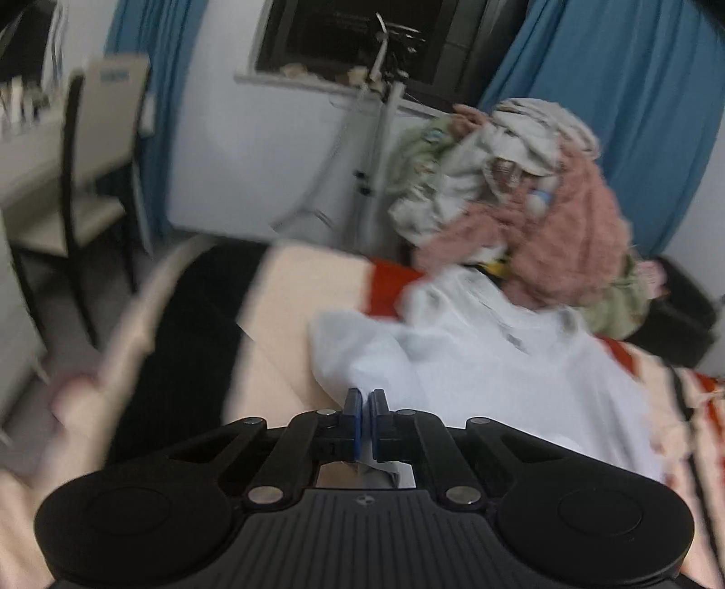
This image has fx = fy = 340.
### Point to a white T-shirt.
(490, 362)

